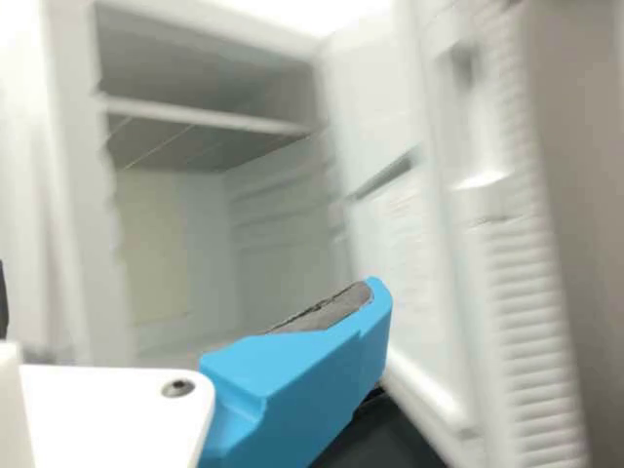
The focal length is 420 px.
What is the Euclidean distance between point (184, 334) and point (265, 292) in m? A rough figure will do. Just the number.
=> 0.13
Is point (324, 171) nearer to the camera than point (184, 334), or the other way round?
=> point (324, 171)
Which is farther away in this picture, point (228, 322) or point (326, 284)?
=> point (228, 322)
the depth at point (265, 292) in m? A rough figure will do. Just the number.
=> 0.62
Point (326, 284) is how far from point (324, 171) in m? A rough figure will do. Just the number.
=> 0.14
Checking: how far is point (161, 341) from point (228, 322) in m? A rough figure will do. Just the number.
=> 0.10
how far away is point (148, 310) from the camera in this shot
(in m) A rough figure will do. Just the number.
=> 0.61
